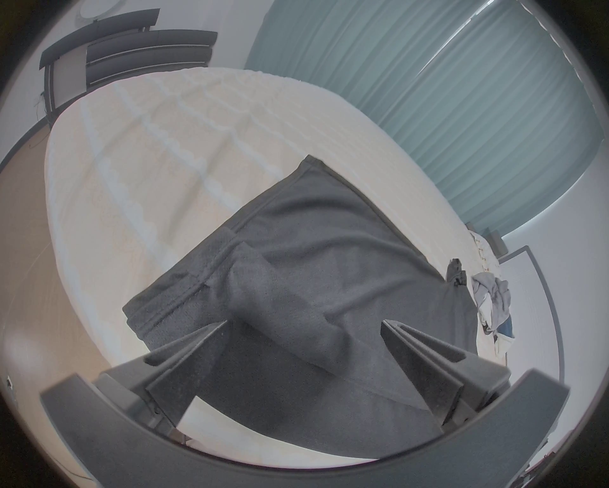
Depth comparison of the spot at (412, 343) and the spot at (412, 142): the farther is the spot at (412, 142).
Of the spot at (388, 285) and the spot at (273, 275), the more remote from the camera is the spot at (388, 285).
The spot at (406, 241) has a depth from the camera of 262 mm.
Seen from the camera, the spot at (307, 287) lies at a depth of 137 mm.
